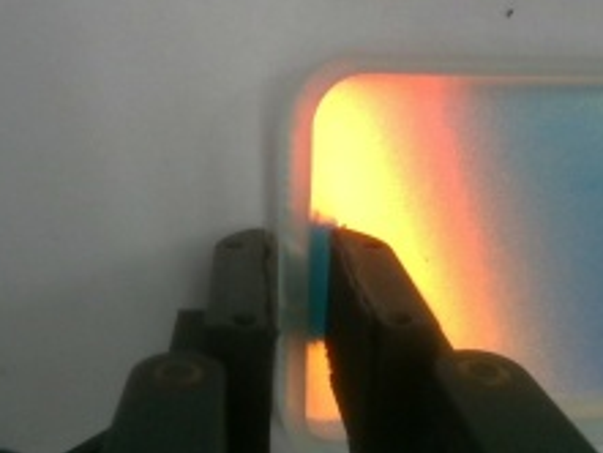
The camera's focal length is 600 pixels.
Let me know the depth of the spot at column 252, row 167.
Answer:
Roughly 109 mm from the viewpoint.
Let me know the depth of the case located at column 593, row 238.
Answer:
Roughly 129 mm from the viewpoint.
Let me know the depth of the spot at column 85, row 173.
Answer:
Roughly 102 mm from the viewpoint.
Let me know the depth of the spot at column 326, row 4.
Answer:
Roughly 107 mm from the viewpoint.
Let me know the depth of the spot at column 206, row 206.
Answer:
Roughly 108 mm from the viewpoint.
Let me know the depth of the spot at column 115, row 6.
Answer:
Roughly 98 mm from the viewpoint.
